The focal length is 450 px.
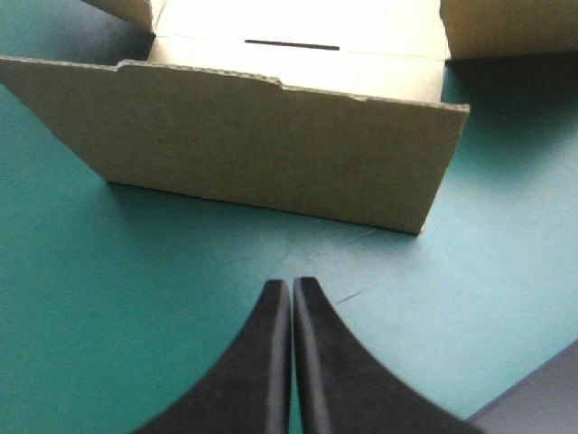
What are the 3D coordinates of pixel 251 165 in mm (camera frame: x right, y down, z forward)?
(-15, -13, 198)

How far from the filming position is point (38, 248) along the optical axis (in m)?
0.24

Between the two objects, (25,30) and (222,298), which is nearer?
(222,298)

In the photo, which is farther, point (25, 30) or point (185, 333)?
point (25, 30)

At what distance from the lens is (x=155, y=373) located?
0.700ft

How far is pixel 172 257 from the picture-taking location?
23.3 centimetres

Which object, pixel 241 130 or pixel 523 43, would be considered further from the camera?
pixel 523 43

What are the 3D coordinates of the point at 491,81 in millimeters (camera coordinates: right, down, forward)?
(112, -62, 246)

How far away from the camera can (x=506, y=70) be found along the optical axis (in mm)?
247

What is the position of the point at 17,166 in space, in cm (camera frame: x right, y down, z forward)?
(-15.7, -1.6, 26.5)

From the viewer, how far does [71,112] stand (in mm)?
191

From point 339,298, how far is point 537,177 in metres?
0.12

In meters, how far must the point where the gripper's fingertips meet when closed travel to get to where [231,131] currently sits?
0.08

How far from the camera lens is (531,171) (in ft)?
0.74

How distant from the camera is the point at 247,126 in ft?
0.55

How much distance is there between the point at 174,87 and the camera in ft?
0.51

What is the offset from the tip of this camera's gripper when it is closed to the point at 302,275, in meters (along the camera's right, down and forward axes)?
(0.007, 0.008, 0.101)

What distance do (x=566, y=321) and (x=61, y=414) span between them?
0.769ft

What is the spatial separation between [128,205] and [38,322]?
0.240 feet

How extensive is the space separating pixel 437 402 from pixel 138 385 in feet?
0.45

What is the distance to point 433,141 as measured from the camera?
0.15 m

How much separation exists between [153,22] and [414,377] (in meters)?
0.26

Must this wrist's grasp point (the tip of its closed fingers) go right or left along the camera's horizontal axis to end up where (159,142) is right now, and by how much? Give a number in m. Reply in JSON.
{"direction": "left", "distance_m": 0.057}

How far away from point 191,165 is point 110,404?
0.12m

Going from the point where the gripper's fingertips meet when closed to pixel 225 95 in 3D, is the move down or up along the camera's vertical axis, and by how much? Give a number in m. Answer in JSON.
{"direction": "up", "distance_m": 0.066}
